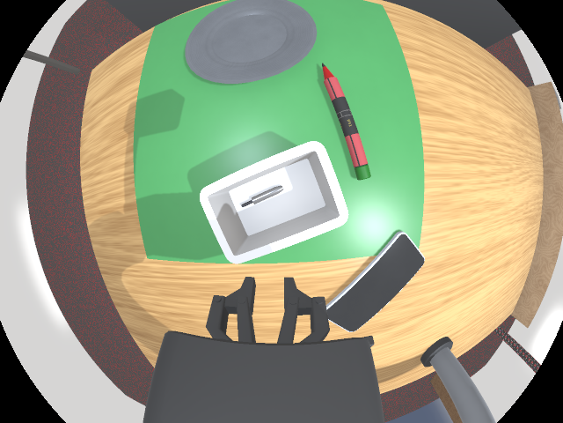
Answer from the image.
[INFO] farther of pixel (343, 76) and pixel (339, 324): pixel (339, 324)
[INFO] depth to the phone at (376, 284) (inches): 8.3
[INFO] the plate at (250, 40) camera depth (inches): 6.6
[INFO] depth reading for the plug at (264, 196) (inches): 7.6
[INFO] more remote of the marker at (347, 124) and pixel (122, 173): pixel (122, 173)
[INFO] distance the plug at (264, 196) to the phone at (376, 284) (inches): 7.1
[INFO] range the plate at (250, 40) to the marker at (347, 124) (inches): 6.5
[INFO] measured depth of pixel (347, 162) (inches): 7.7
